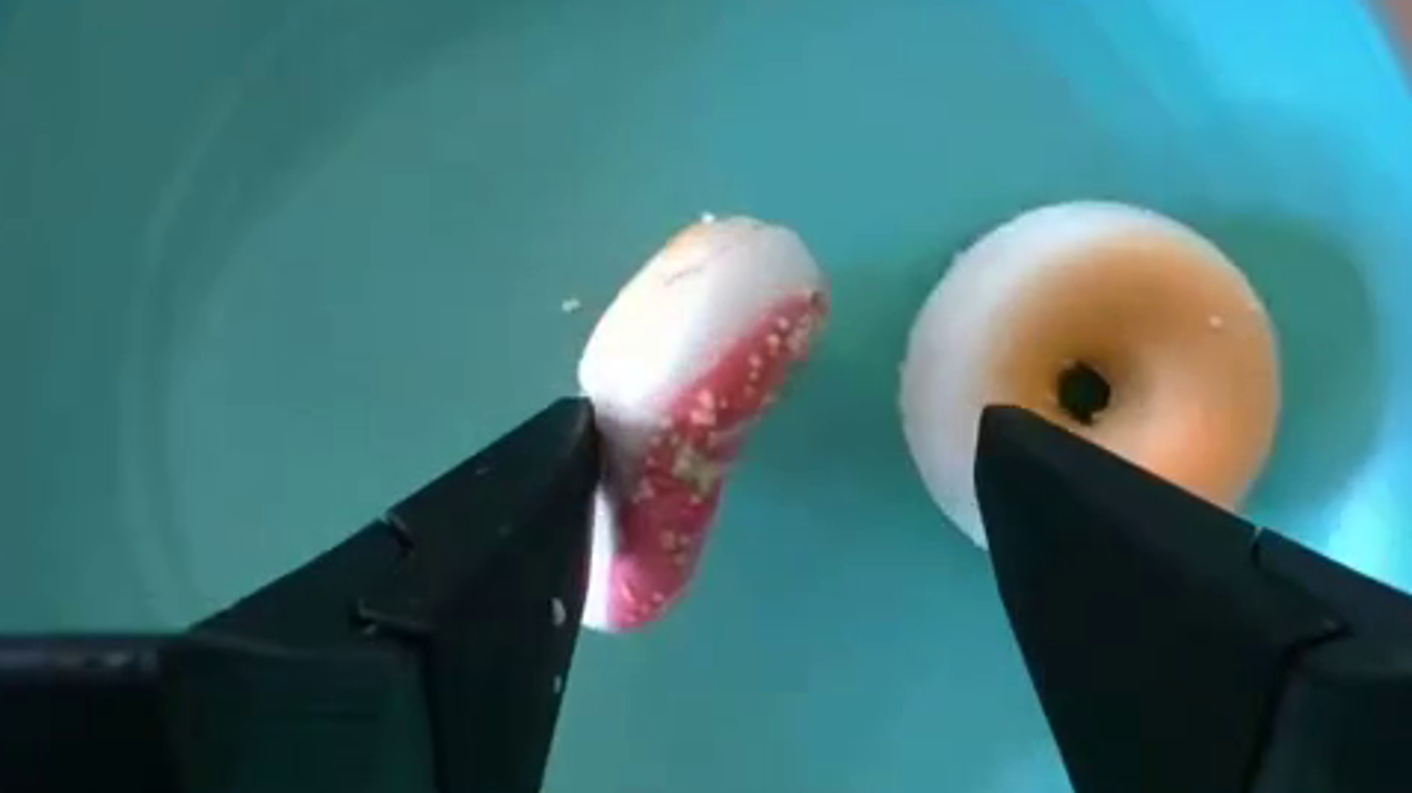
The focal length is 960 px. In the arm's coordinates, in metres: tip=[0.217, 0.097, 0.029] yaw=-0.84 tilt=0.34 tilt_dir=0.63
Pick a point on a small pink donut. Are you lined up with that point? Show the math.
Small pink donut: at (691, 424)
Where the gripper would land: (778, 410)
Offset right in the image ≈ -0.014 m
Offset up in the image ≈ 0.004 m
Image right, in the arm's axes = (cos(yaw), sin(yaw)) = (cos(-0.84), sin(-0.84)) = (0.667, -0.745)
Image up, in the arm's axes = (-sin(yaw), cos(yaw)) = (0.745, 0.667)
Move = offset right × image right + offset up × image up = -0.014 × (0.667, -0.745) + 0.004 × (0.745, 0.667) = (-0.006, 0.013) m
Goal = tip + move = (0.217, 0.097) + (-0.006, 0.013) = (0.211, 0.110) m
Length of the move = √((-0.006)² + 0.013²) = 0.014 m
Lined up (within 0.02 m)? 0.014 < 0.02, so yes
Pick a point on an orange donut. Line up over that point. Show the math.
Orange donut: at (1105, 374)
Where the gripper would land: (778, 410)
Offset right in the image ≈ 0.044 m
Offset up in the image ≈ 0.007 m
Image right, in the arm's axes = (cos(yaw), sin(yaw)) = (cos(-0.84), sin(-0.84)) = (0.667, -0.745)
Image up, in the arm's axes = (-sin(yaw), cos(yaw)) = (0.745, 0.667)
Move = offset right × image right + offset up × image up = 0.044 × (0.667, -0.745) + 0.007 × (0.745, 0.667) = (0.035, -0.028) m
Goal = tip + move = (0.217, 0.097) + (0.035, -0.028) = (0.252, 0.069) m
Length of the move = √(0.035² + (-0.028)²) = 0.045 m
Lined up before moving (within 0.02 m)? 0.045 ≥ 0.02, so no
